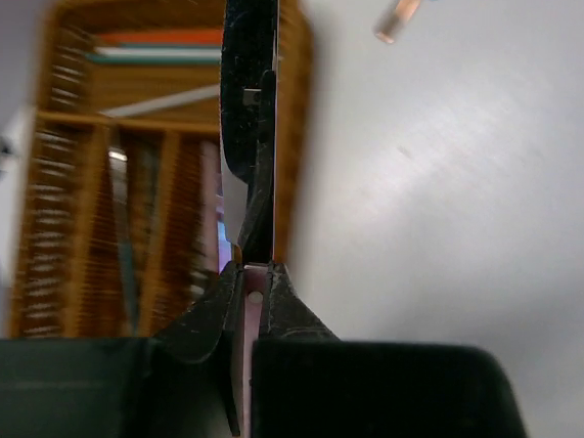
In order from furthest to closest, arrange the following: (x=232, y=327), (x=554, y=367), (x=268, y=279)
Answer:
(x=554, y=367) → (x=268, y=279) → (x=232, y=327)

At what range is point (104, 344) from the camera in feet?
0.109

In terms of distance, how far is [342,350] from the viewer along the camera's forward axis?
3.3cm

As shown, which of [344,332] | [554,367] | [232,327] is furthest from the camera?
[344,332]

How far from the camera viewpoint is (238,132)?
0.137 meters

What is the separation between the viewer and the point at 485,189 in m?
0.298

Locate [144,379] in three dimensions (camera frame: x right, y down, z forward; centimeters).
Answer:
(-1.5, 1.7, 4.1)

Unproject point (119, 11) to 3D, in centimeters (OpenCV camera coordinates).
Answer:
(-17.1, -20.5, 39.0)

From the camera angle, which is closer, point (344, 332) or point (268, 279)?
point (268, 279)

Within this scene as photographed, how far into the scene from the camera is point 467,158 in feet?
0.994

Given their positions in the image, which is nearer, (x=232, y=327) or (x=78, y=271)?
(x=232, y=327)

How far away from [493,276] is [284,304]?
0.801 ft

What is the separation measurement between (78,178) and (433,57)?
0.382 metres

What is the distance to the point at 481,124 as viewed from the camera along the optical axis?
30.0 cm

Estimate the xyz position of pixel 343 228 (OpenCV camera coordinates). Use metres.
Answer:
(0.042, 0.008, 0.338)

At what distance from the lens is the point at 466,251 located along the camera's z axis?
301mm

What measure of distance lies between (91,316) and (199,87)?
0.249 m

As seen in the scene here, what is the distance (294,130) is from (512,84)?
0.160 metres

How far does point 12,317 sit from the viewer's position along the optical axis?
409 millimetres

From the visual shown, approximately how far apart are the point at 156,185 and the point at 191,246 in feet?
0.253

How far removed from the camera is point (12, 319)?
409 mm

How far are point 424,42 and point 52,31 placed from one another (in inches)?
14.29

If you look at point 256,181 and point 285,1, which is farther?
point 285,1
